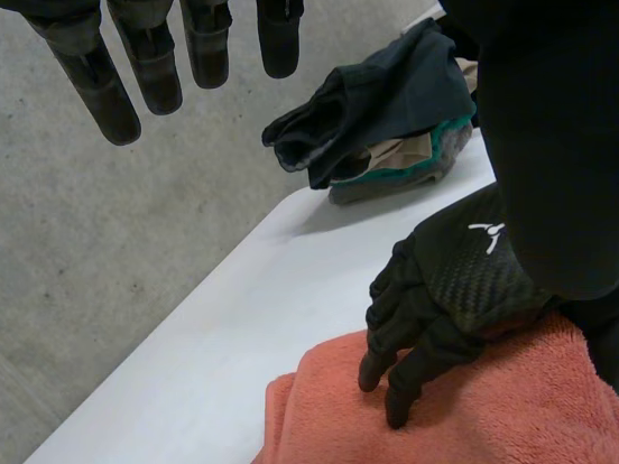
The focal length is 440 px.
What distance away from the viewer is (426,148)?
591 mm

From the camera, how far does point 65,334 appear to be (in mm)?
628

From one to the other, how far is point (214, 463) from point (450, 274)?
27.7 centimetres

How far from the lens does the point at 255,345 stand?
50.6cm

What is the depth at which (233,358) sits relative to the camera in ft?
1.660

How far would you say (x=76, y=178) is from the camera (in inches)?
26.73

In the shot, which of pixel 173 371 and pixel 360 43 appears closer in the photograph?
pixel 173 371

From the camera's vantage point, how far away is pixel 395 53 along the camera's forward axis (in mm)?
573

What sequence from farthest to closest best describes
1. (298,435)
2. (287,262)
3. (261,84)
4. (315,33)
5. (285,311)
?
(315,33) > (261,84) > (287,262) > (285,311) > (298,435)

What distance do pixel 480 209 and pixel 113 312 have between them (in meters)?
0.618

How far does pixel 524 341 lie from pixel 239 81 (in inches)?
35.72

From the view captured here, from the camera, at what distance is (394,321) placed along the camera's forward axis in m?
0.242

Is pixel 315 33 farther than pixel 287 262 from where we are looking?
Yes

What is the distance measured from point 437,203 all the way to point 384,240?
0.089m

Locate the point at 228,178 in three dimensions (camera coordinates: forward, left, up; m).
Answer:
(0.917, 0.170, 0.111)

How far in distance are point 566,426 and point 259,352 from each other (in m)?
0.348

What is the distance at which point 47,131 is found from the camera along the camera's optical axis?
0.658 m

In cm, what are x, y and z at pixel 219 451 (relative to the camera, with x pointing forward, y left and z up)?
(38.1, 7.9, -19.3)

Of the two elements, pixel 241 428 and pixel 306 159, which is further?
pixel 306 159

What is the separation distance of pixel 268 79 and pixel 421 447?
3.217 feet

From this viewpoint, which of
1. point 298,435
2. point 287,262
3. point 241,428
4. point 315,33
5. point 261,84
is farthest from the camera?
point 315,33

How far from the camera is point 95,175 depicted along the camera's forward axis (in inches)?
27.70

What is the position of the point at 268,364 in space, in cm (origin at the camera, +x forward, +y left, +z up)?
(45.8, 4.3, -13.9)
